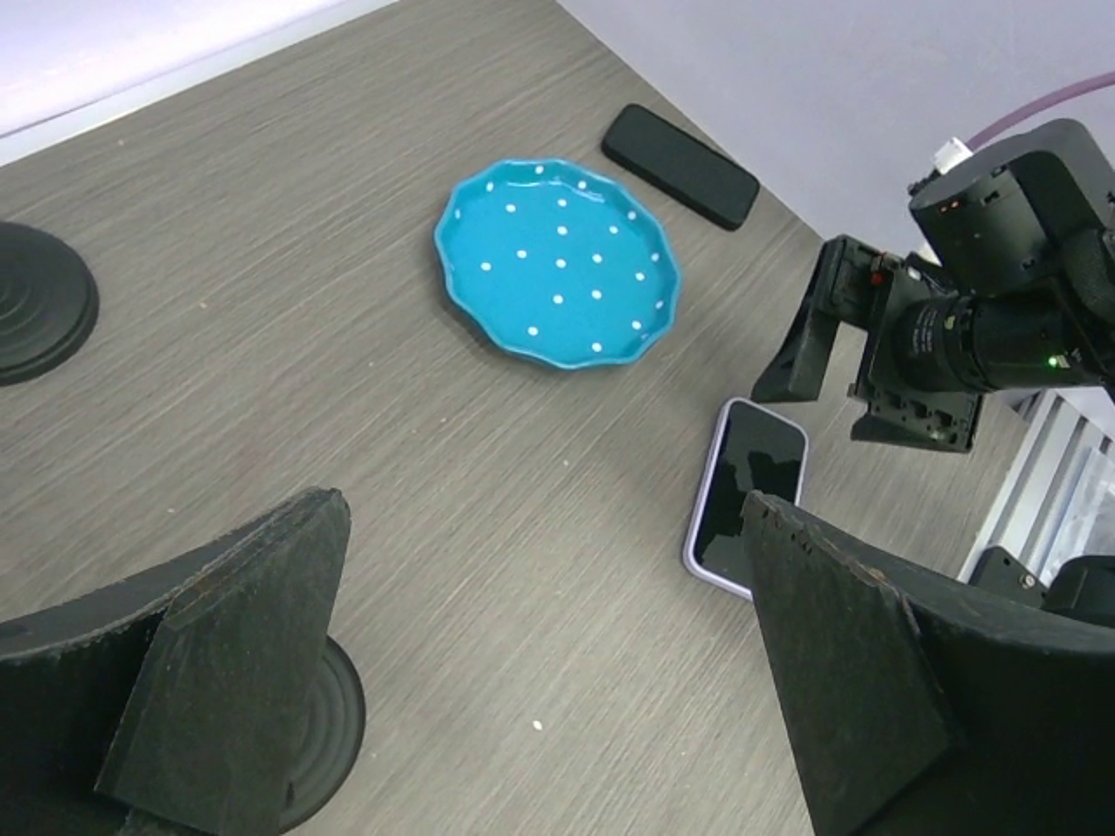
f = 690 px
Not the length, the width: how wide is the blue plate?
1: 114 mm
2: 193 mm
3: 327 mm
4: 553 mm
Answer: 2
Which would the camera see as farther away: the phone at column 645, row 143 or the blue plate?
1: the blue plate
2: the phone
Answer: 2
Longest side of the phone at column 645, row 143 — how long?
1: 518 mm
2: 149 mm
3: 80 mm
4: 278 mm
Answer: 2
Compute the norm of the vector from the phone at column 645, row 143 to the blue plate at column 560, row 262.
1: 81 mm
2: 371 mm
3: 174 mm
Answer: 3
